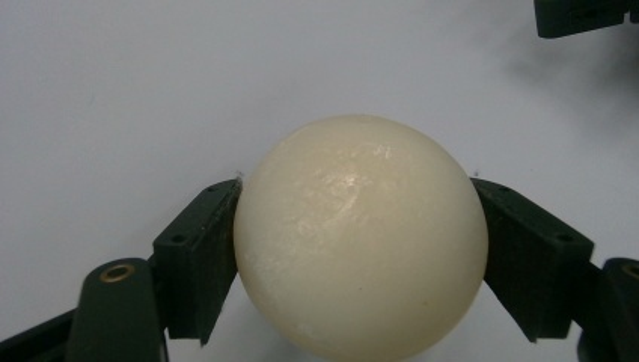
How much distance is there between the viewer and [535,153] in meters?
0.181

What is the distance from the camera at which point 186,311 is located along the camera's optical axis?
0.068 meters

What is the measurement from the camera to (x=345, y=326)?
68 millimetres

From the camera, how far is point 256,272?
0.242 ft

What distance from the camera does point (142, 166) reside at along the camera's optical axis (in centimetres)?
17.2

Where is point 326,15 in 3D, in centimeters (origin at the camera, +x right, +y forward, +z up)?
(0.5, 23.3, 11.8)

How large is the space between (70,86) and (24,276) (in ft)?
0.377

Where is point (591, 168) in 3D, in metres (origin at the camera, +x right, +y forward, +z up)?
(0.148, 0.177, 0.007)

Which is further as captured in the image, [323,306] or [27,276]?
[27,276]

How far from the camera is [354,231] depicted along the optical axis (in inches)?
2.78

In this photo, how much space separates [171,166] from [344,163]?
0.419ft

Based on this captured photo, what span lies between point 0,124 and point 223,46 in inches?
5.26

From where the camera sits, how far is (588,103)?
0.199 meters

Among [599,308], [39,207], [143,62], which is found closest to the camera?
[599,308]

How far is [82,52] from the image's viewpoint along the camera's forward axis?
211mm

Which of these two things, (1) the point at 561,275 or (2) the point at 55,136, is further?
(2) the point at 55,136

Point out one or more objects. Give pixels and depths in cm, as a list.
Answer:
- cream-coloured ball (360, 239): 7.0 cm

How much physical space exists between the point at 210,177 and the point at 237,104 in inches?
1.95
